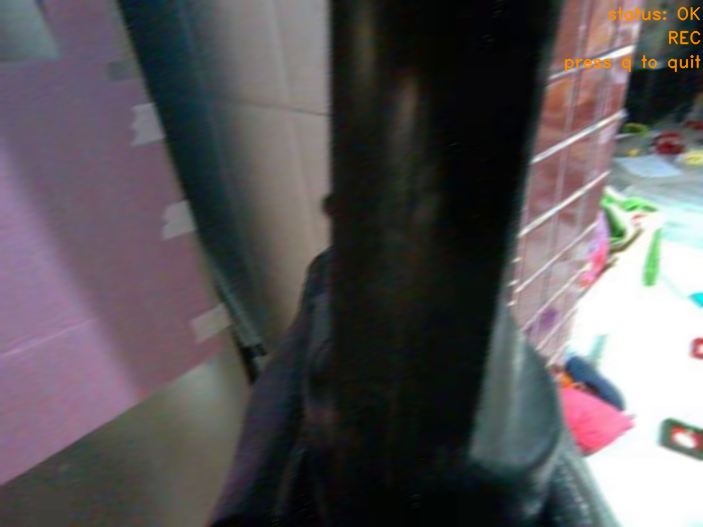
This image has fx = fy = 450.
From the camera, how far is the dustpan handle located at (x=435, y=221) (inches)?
The camera is 2.0 inches from the dustpan handle located at (x=435, y=221).

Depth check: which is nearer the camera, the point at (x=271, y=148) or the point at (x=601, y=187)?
It looks like the point at (x=601, y=187) is nearer.

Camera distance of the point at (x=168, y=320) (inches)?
It's about 20.3 inches away.

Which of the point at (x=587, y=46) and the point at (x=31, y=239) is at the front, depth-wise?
The point at (x=587, y=46), it seems.

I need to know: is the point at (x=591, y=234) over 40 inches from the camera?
No

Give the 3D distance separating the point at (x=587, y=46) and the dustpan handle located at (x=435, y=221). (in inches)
About 12.1 inches apart.

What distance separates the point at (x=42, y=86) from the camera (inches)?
The point at (x=42, y=86) sits about 14.8 inches away.

